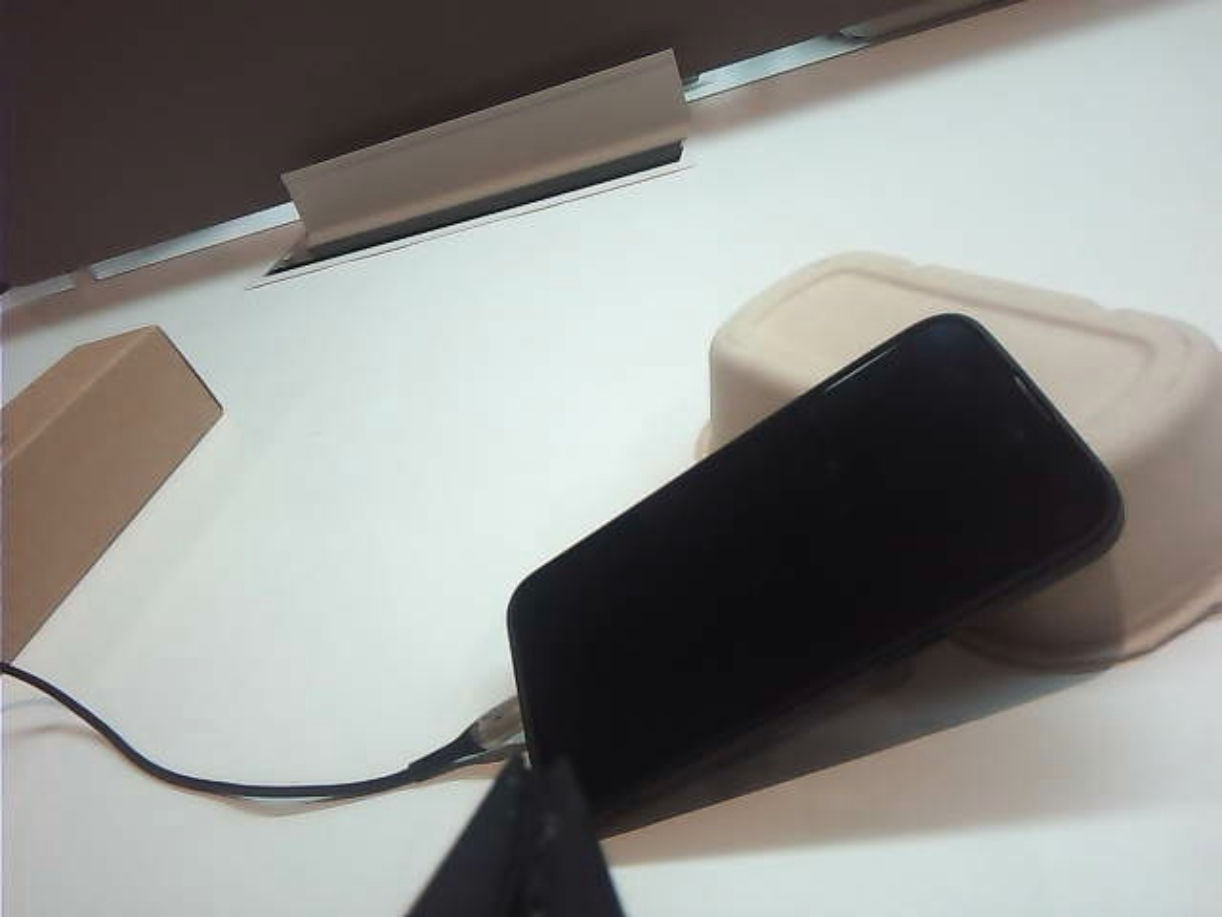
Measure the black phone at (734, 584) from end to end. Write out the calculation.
True size ≈ 16.5 cm
Endpoints: (519, 700), (1058, 412)
Apparent size = √((1058 - 519)² + (700 - 412)²) = 611 px
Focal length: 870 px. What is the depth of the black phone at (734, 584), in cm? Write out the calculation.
Distance = focal length × true size / apparent size = 870 × 16.5 / 611 = 23.5 cm
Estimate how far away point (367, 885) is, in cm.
24.5
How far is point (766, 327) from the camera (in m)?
0.312
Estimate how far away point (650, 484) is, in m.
0.348
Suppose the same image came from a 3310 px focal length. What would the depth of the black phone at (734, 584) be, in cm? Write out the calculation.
Distance = focal length × true size / apparent size = 3310 × 16.5 / 611 = 89.4 cm
